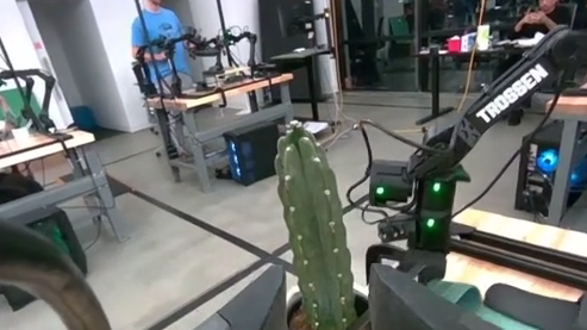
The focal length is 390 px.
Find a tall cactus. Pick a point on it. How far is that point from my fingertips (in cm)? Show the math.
Where the fingertips would meet: at (329, 282), depth: about 11.0 cm
Tall cactus: at (308, 194), depth: about 39.1 cm
Ahead = object depth - fingertip depth = 39.1 - 11.0 = 28.1 cm
Right of the fingertips: about 0.5 cm
Down from the fingertips: about -3.9 cm
Total distance = sqrt(ahead^2 + right^2 + down^2) = sqrt(28.1^2 + 0.5^2 + (-3.9)^2) = 28.4 cm
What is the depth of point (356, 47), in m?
5.621
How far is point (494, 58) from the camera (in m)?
4.606
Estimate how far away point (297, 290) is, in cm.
52.6
